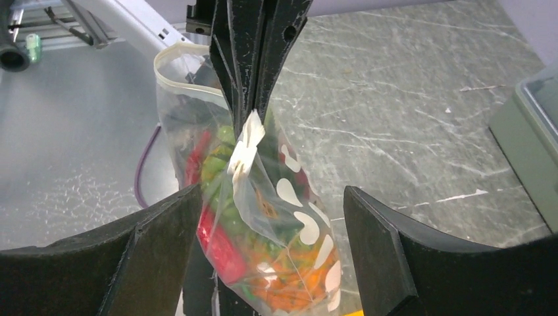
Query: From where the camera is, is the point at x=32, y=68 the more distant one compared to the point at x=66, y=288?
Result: yes
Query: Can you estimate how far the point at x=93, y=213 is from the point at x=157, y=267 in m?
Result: 0.499
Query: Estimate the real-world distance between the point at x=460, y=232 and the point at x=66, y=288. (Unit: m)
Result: 0.561
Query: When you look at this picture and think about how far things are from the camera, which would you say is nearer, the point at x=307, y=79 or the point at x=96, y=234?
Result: point at x=96, y=234
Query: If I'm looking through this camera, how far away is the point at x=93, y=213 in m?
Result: 0.497
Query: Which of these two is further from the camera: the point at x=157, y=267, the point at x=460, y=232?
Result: point at x=460, y=232
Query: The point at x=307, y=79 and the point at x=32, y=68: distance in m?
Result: 0.624
